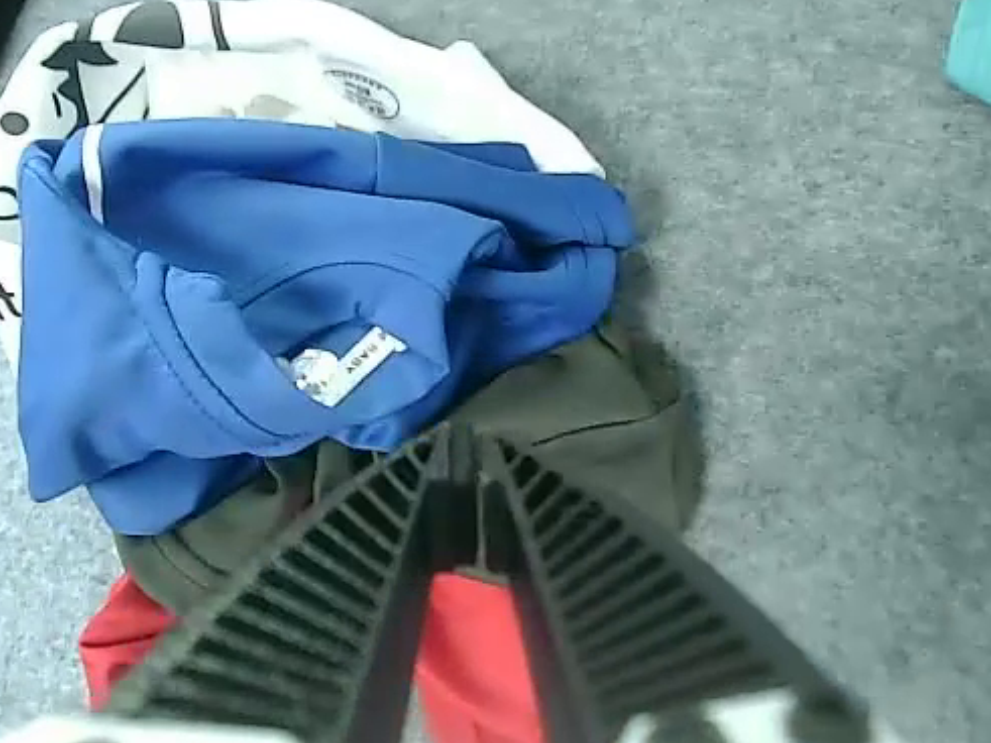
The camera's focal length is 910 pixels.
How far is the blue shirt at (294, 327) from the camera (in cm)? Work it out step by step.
Real size ≈ 17.3 cm
Endpoints: (23, 327), (592, 327)
Size in the image = 592 − 23 = 569 px
Depth = focal length × real size / size in the image = 910 × 17.3 / 569 = 27.7 cm
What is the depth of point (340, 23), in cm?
32.7
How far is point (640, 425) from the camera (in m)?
0.298
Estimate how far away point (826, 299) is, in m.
0.336
